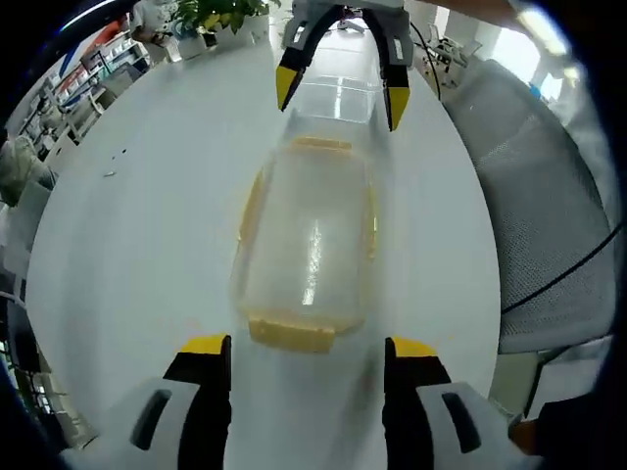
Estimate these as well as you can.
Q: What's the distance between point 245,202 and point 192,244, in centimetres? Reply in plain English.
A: Going straight from point 245,202 to point 192,244 covers 6.7 cm.
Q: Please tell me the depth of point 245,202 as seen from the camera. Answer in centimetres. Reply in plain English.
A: The depth of point 245,202 is 19.4 cm.
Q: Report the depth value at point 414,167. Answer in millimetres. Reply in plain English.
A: From the viewpoint of this photo, point 414,167 is 211 mm away.
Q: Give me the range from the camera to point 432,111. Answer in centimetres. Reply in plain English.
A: The camera sees point 432,111 at a depth of 26.7 cm.
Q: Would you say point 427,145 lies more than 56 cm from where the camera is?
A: No
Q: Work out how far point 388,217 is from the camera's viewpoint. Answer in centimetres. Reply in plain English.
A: Relative to the camera, point 388,217 sits at a depth of 18.7 cm.
